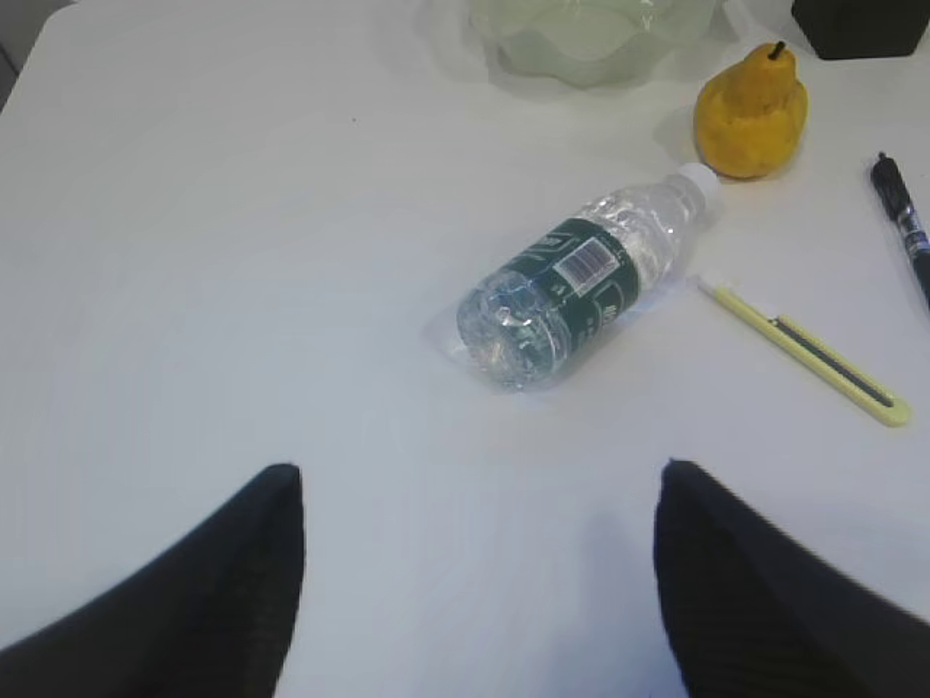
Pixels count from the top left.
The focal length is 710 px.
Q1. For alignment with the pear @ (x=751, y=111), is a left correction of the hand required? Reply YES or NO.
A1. NO

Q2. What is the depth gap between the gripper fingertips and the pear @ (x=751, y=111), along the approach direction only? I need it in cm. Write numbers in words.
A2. thirty-five centimetres

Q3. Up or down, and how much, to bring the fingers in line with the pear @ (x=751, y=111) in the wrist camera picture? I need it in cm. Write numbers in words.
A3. four centimetres up

